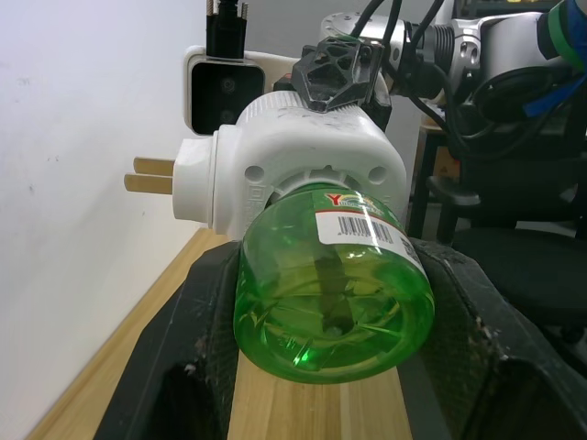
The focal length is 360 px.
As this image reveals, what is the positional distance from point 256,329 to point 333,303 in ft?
0.054

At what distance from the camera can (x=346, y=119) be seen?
0.369ft

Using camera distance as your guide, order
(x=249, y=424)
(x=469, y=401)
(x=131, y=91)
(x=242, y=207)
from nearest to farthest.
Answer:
(x=469, y=401)
(x=242, y=207)
(x=249, y=424)
(x=131, y=91)

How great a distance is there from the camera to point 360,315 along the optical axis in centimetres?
7.5

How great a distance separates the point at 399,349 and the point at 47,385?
308 millimetres

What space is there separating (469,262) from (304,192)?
0.040 meters

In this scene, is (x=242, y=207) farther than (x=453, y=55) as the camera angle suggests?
No

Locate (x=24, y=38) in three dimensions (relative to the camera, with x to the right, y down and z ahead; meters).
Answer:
(-0.173, -0.117, 0.230)

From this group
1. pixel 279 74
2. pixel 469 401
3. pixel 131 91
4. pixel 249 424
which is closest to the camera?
pixel 469 401

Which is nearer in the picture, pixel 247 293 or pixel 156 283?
pixel 247 293

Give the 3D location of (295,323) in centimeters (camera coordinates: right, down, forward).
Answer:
(0.1, 2.1, 7.5)

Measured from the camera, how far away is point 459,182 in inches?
36.85

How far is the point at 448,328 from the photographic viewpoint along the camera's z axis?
70 mm

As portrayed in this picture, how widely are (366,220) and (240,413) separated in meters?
0.248

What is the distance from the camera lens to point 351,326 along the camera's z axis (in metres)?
0.076

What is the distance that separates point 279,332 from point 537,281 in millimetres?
1002

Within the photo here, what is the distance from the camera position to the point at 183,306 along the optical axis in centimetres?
6.5

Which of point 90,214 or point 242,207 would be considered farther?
point 90,214

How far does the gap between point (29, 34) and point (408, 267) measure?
28.6 centimetres

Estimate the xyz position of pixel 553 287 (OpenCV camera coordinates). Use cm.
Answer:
(62.5, 16.3, 85.0)

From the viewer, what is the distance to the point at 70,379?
301 mm

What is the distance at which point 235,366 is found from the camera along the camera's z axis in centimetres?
7.5

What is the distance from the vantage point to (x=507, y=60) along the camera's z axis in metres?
0.254
